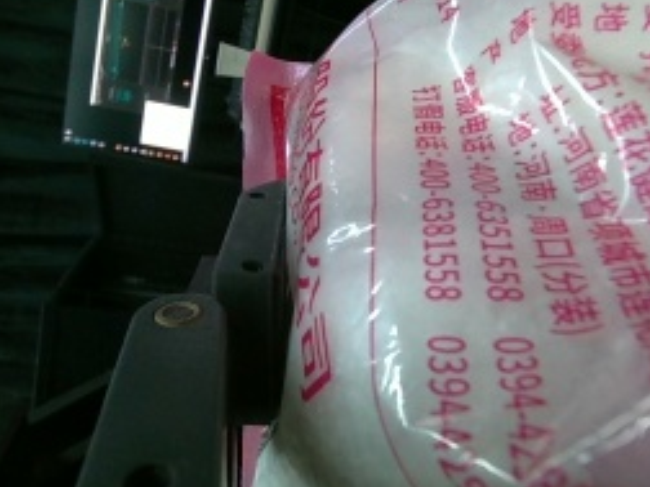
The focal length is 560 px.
- Can you tell how far the spot at (x=620, y=403) is from the camera in m?
- 0.07m.
- Could you estimate how far the spot at (x=377, y=127) is from the camera in m?
- 0.10m.
- How far from the camera would you say the spot at (x=135, y=140) is in m?
- 1.80m.
- What's the distance to the spot at (x=272, y=405) from the camera position in m?
- 0.08m.
- What's the distance to the spot at (x=179, y=240) from the camera position in m?
- 1.98m.
